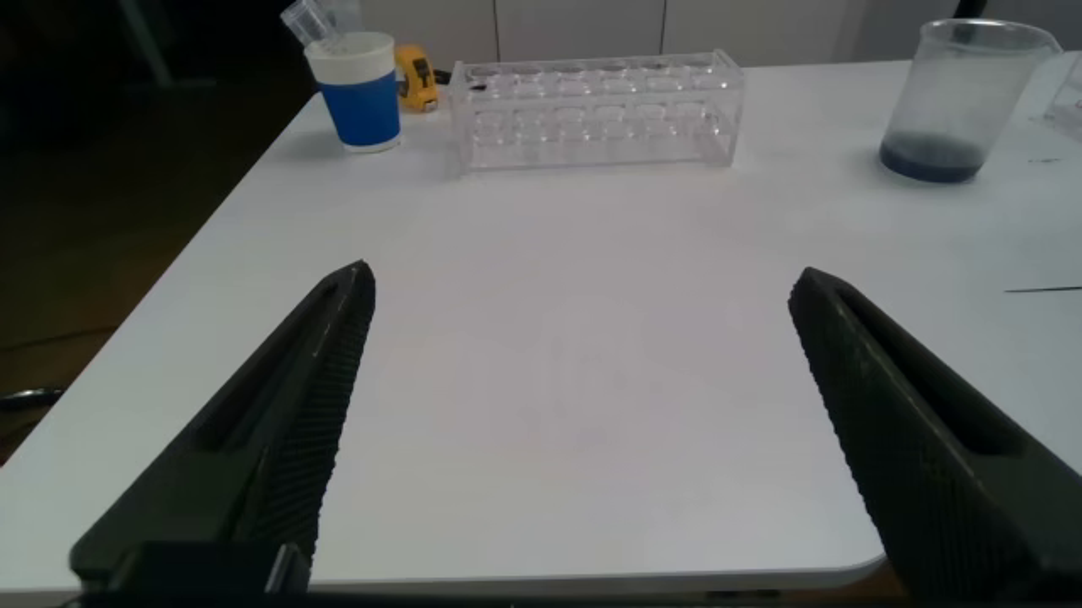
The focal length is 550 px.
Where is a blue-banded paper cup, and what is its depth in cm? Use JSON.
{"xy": [350, 66], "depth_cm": 46.2}
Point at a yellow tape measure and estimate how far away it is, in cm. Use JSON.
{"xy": [418, 95], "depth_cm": 58.1}
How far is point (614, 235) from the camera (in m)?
0.391
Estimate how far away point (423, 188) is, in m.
0.458
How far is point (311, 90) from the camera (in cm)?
279.6
